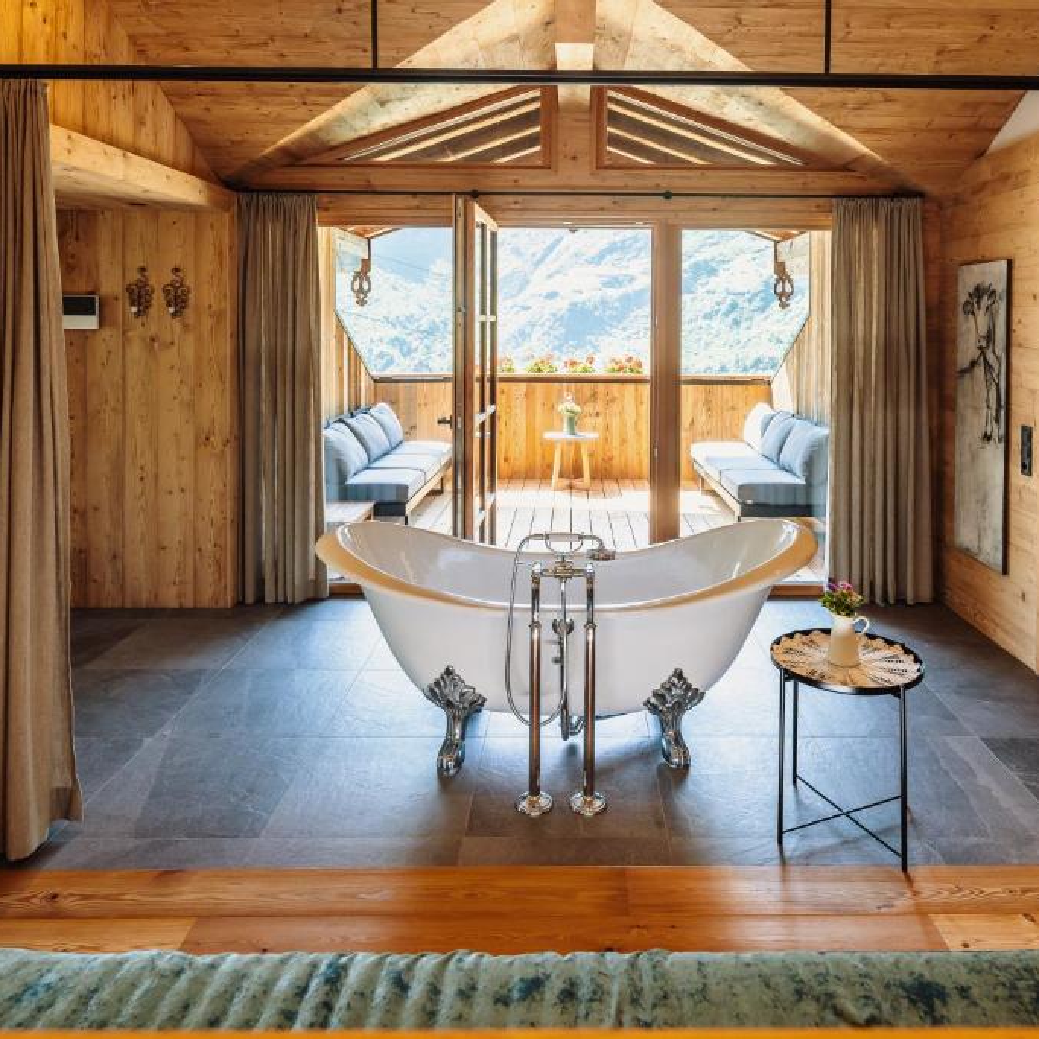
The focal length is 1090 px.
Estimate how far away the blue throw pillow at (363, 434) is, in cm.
673.8
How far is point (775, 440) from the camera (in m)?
6.586
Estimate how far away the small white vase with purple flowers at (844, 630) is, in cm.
309.0
